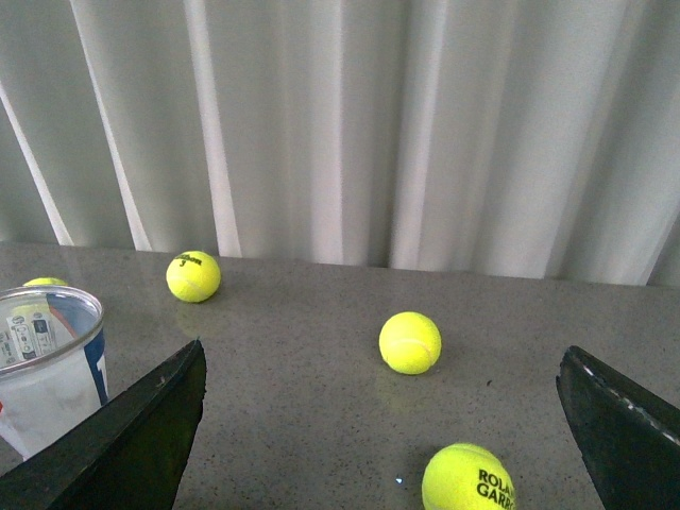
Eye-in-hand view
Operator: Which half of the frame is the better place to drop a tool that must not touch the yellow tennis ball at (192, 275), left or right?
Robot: Right
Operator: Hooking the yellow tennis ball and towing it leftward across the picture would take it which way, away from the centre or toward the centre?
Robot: Away from the centre
